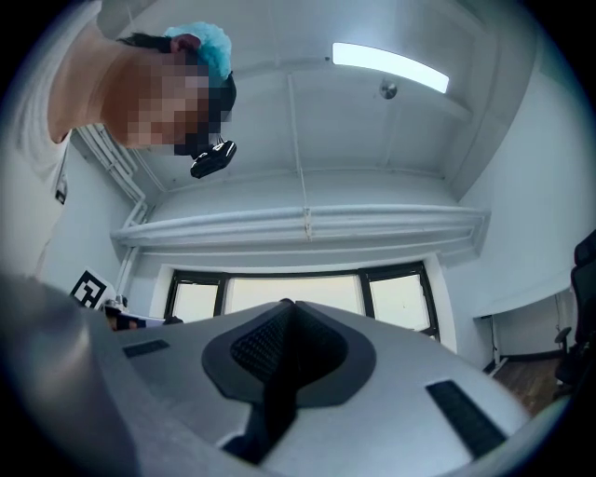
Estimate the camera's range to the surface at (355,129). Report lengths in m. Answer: roughly 1.55 m
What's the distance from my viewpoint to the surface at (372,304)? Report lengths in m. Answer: roughly 1.36 m
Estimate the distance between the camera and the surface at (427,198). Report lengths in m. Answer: roughly 1.61 m
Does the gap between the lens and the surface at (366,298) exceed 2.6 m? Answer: no
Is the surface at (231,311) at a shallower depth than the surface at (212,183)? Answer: yes
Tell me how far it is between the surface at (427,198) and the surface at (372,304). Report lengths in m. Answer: roughly 1.70 m
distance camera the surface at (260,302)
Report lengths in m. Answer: roughly 1.53 m
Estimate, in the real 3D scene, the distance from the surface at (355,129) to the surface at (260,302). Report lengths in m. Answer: roughly 2.51 m
